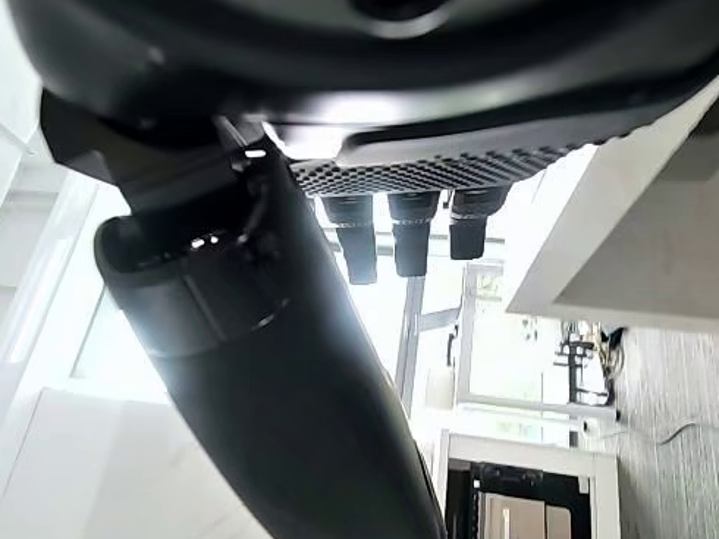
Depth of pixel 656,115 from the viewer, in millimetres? Somewhere near 58 mm.
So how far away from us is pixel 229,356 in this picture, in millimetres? I'd say 63 mm.
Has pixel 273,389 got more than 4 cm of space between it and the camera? yep
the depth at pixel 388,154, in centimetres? 6.2 cm or so.
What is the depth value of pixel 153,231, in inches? Estimated at 2.4 in.
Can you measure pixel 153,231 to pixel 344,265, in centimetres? Roughly 10.9 cm.
